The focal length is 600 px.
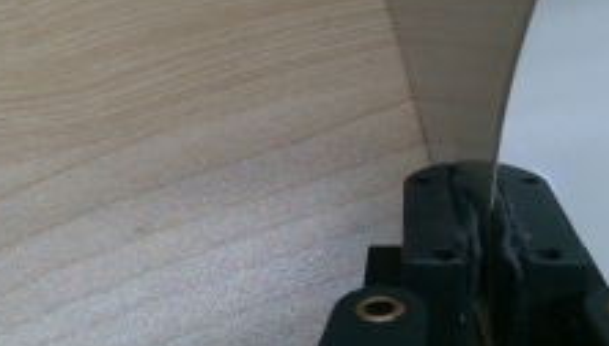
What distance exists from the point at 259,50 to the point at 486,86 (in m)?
0.071

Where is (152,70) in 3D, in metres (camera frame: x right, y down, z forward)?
(-0.032, -0.022, 0.136)

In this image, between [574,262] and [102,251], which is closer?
[574,262]

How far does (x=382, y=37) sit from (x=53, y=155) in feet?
0.242

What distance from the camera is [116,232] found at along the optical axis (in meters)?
0.116

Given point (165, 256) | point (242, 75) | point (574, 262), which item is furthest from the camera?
point (242, 75)

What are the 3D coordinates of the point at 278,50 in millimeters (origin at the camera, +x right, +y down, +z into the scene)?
(-5, -28, 139)

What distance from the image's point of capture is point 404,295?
0.070m

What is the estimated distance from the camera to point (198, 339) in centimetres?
10.4

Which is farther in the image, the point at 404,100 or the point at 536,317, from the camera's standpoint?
the point at 404,100

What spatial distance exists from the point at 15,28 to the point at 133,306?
0.239ft

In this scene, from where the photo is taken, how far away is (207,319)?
0.106 metres

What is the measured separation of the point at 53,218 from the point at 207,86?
0.130 ft

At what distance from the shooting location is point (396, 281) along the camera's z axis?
0.082 m

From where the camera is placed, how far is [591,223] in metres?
0.113

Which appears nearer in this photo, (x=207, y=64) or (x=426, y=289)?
(x=426, y=289)

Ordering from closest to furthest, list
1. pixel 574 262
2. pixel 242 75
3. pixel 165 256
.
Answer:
pixel 574 262 → pixel 165 256 → pixel 242 75

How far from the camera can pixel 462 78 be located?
0.087 m

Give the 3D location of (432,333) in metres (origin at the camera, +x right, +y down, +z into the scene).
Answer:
(0.016, 0.020, 0.073)

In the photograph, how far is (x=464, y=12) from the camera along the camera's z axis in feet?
0.275

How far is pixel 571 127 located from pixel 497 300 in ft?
0.201

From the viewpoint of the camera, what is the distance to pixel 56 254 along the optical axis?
0.373 feet

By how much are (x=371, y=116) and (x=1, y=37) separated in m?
0.082
